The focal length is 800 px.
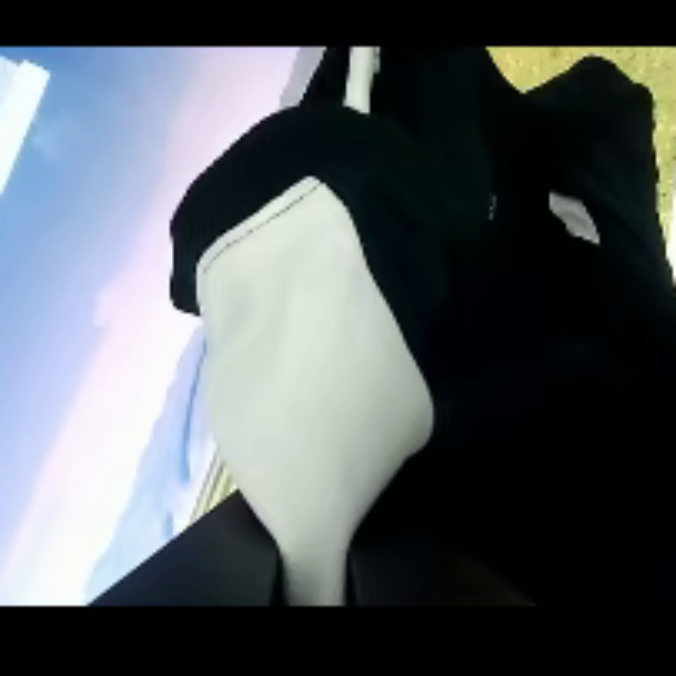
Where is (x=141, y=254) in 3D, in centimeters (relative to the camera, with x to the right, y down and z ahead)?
(-17.8, -7.6, 72.0)

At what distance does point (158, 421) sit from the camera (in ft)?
2.122

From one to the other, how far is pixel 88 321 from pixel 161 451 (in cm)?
14.8

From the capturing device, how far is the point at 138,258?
28.32 inches

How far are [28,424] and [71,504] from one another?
8.6cm

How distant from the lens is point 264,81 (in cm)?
77.3

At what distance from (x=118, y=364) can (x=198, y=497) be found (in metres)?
0.144

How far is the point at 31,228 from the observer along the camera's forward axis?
758mm

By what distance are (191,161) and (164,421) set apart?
0.258m

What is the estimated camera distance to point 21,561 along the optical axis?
62.1cm

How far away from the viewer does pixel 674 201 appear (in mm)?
614

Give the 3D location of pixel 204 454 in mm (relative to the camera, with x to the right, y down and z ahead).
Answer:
(-105, 92, 625)

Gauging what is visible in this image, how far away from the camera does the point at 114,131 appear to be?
2.587 feet

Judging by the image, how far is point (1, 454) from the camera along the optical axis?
0.663 metres

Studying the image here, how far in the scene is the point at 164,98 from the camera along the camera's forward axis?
2.602 ft

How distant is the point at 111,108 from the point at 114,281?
0.205 metres

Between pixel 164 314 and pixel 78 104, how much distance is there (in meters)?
0.281

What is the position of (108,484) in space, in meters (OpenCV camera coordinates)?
(-0.184, 0.118, 0.633)
